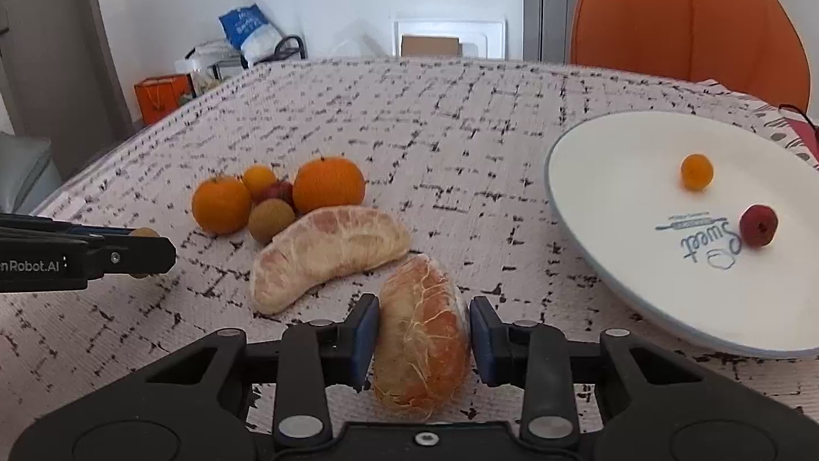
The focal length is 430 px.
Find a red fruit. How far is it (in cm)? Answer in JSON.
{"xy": [758, 225], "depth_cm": 18.6}
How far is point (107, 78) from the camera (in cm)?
202.0
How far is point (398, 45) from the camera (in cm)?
173.0
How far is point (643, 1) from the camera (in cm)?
59.7
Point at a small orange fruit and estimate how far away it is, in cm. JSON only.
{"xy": [696, 171], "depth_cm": 23.6}
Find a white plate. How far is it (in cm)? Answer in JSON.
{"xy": [615, 191], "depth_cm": 24.0}
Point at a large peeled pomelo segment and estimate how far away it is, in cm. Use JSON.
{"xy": [329, 251], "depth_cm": 21.1}
